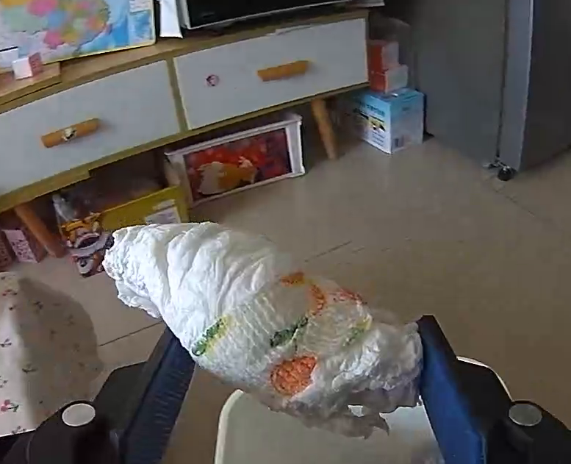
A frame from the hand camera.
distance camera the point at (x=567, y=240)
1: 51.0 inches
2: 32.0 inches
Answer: 2
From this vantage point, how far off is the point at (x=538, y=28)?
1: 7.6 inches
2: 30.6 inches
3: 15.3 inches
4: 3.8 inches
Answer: 2
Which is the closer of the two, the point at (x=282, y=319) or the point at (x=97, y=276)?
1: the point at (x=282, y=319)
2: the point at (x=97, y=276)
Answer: 1
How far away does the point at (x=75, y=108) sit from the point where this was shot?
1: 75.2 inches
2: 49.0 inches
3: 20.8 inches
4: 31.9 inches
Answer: 4
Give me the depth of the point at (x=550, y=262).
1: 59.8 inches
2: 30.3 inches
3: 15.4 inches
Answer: 2
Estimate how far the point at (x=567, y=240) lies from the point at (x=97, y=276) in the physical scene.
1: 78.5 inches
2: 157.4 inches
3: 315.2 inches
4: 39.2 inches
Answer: 4
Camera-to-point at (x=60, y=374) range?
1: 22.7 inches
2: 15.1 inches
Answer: 2
